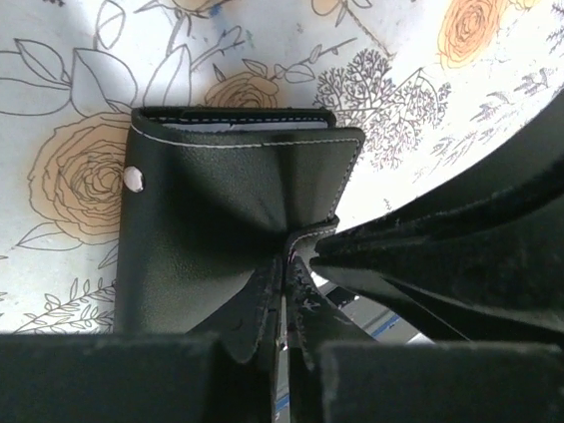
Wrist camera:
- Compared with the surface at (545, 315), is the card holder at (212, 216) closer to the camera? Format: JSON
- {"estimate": false}
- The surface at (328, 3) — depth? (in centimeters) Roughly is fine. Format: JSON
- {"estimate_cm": 12}
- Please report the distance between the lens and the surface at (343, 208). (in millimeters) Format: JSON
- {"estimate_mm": 190}
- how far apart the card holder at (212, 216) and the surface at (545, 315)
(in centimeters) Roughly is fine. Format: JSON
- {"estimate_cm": 9}
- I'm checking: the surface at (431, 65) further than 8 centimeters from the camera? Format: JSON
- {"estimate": true}
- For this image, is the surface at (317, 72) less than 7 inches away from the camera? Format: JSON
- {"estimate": true}
